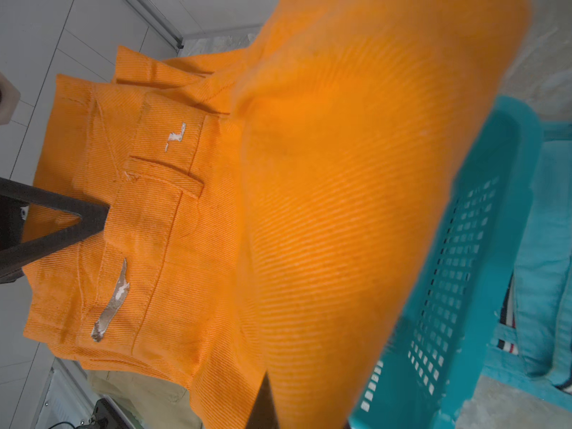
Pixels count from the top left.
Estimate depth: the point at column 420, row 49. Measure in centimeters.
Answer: approximately 5.5 centimeters
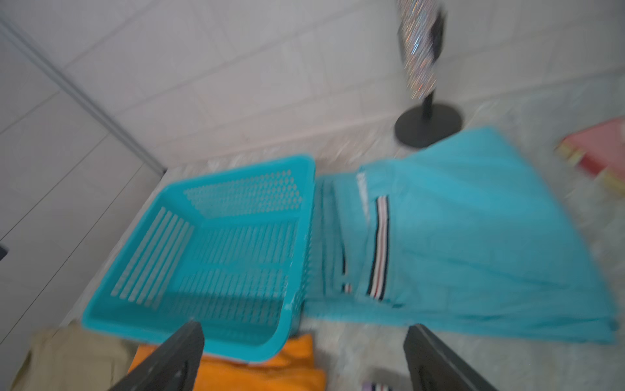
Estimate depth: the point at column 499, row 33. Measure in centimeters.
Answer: approximately 36.2 centimeters
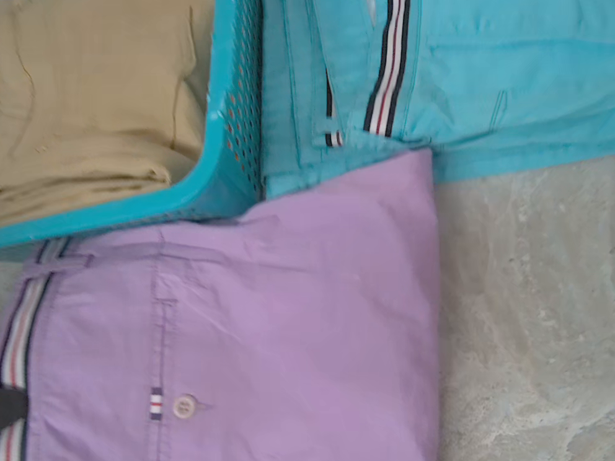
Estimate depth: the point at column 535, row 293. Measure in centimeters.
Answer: approximately 23.7 centimeters
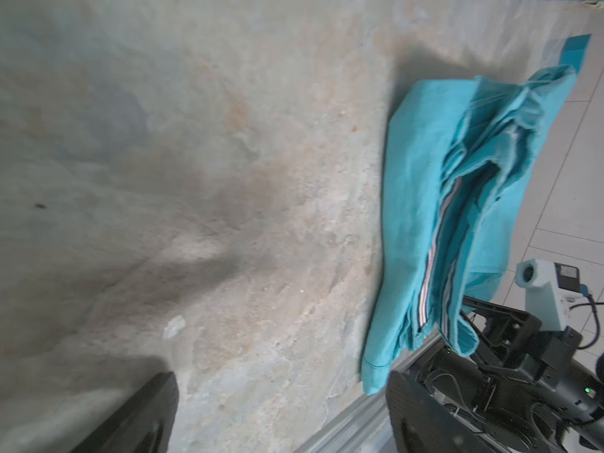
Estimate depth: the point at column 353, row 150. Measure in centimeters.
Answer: approximately 13.3 centimeters
